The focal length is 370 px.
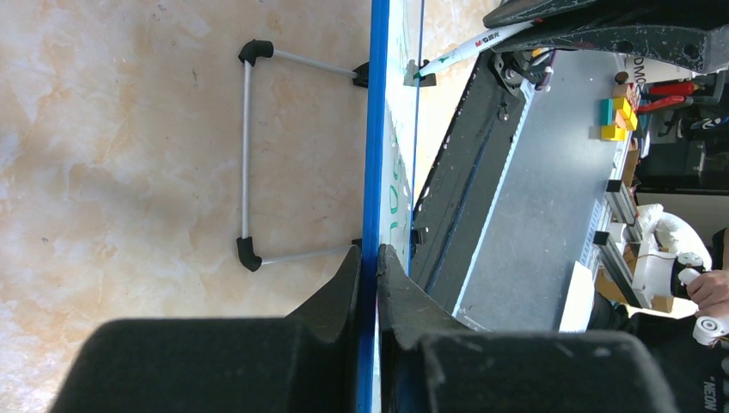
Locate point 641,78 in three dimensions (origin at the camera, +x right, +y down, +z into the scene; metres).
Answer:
(0.600, -0.283, 0.813)

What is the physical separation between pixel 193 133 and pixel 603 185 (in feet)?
2.653

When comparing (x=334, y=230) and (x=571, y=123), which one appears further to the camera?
(x=571, y=123)

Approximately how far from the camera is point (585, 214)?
0.717m

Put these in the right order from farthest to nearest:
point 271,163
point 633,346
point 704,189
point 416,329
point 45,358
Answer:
point 704,189 → point 271,163 → point 45,358 → point 416,329 → point 633,346

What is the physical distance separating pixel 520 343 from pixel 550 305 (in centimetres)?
68.1

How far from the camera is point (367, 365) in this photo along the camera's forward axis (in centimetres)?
12.8

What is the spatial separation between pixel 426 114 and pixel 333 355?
36.6 centimetres

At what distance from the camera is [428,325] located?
74 mm

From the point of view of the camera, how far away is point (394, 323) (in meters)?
0.075

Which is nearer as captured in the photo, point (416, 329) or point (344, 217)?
point (416, 329)

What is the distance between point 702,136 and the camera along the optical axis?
146.10 inches

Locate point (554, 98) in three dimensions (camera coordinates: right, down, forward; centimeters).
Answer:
(29.0, -17.1, 58.4)

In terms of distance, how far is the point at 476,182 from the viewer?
45.0cm

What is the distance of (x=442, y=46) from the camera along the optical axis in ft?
1.291

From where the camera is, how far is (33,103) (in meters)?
0.182

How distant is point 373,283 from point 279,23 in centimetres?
22.1
